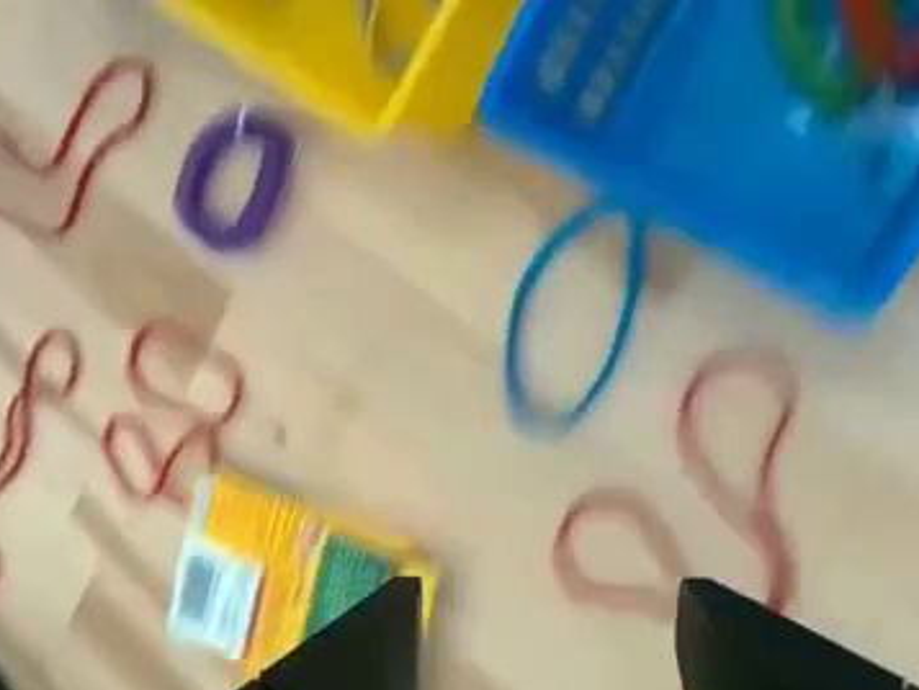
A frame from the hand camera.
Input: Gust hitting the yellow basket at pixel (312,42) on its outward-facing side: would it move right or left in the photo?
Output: right
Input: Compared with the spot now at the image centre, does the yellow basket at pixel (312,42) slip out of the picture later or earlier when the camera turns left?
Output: later
